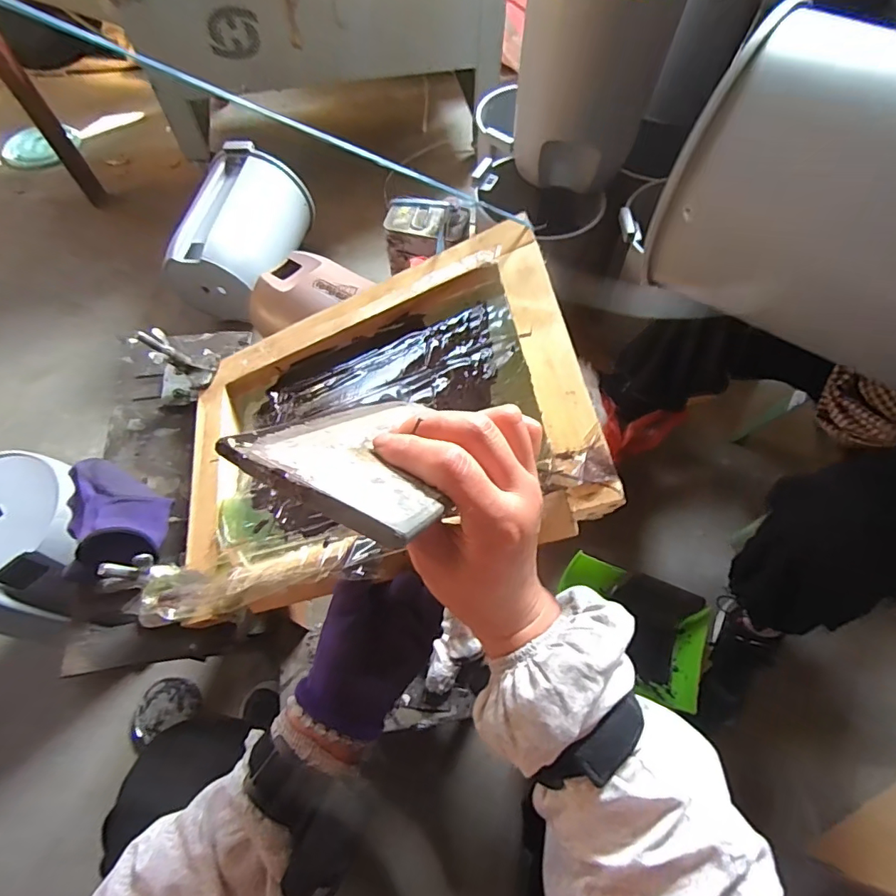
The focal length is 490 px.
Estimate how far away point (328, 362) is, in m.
0.387
